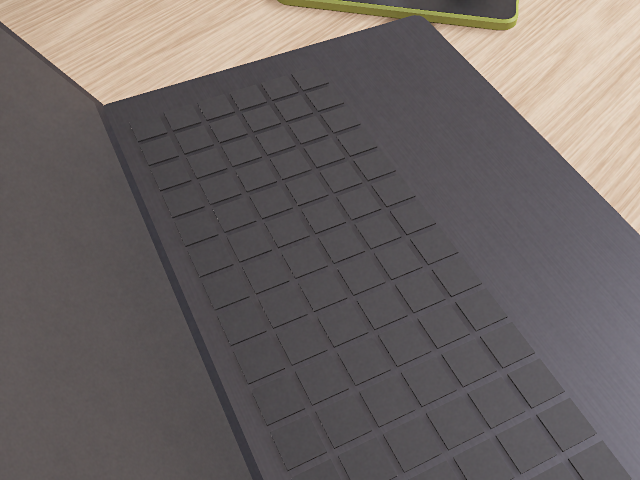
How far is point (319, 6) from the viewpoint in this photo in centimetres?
44.1

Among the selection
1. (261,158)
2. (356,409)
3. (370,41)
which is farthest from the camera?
(370,41)

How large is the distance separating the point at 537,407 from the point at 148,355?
0.149 metres

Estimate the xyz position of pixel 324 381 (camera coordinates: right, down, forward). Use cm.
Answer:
(0.2, 5.6, 26.5)

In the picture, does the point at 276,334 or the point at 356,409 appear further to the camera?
the point at 276,334

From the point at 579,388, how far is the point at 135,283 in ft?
0.584

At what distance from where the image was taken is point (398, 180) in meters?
0.332

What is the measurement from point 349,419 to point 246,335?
5.5 cm

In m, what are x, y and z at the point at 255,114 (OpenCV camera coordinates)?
(-0.035, -0.068, 0.361)

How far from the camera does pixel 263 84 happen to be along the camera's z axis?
376mm

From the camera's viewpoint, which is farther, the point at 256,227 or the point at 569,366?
the point at 256,227

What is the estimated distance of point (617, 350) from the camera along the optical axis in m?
0.275

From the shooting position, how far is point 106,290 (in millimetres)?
229

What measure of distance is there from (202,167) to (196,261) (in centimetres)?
5.9

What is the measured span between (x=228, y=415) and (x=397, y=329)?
0.078 metres

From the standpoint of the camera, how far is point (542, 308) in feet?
0.943

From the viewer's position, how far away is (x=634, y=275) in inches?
11.75

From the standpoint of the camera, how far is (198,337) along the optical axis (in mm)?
274

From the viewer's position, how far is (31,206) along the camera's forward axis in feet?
0.726

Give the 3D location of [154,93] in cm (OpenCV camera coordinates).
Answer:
(-9.2, -8.2, 37.3)

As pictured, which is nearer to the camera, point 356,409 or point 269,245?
point 356,409

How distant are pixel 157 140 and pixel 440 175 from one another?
0.482 ft

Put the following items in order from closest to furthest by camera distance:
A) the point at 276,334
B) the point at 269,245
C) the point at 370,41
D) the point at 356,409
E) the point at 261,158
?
the point at 356,409 → the point at 276,334 → the point at 269,245 → the point at 261,158 → the point at 370,41
